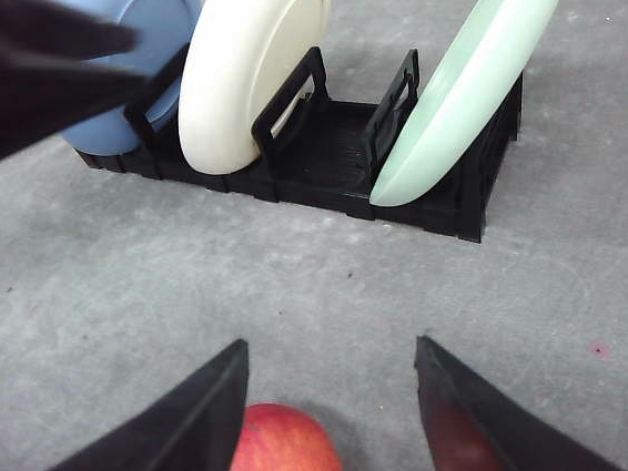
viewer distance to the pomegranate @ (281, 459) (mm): 217
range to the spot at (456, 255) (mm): 340
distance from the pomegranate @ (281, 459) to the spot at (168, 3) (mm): 371
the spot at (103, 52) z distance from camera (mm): 300
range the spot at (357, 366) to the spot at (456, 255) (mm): 102
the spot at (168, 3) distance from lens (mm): 423
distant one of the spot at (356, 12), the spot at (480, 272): spot at (356, 12)
